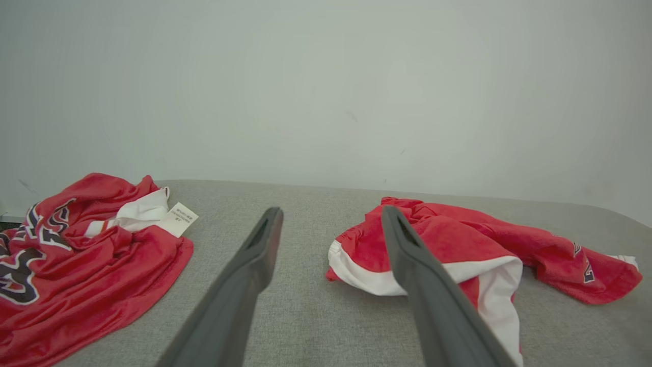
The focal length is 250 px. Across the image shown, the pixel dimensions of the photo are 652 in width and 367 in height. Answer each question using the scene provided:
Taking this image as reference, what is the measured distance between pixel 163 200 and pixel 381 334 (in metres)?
0.289

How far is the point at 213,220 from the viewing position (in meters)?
0.310

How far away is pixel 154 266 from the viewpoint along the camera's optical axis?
213mm

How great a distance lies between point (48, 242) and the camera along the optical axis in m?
0.188

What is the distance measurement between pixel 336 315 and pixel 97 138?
73.3 centimetres

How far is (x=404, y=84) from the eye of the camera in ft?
2.044

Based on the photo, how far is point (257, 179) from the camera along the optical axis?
27.46 inches

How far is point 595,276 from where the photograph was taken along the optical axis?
10.06 inches

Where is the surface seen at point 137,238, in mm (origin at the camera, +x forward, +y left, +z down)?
(244, 181, 61)

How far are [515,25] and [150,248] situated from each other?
2.755 feet

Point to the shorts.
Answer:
[484,235]

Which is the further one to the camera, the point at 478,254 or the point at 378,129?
the point at 378,129

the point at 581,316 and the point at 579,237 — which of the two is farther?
the point at 579,237

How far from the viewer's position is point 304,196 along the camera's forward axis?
395 mm

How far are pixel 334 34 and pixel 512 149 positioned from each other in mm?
610

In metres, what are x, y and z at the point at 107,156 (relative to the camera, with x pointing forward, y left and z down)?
(0.633, 0.551, -0.053)

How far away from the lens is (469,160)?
0.735 metres

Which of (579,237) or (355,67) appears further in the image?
(355,67)
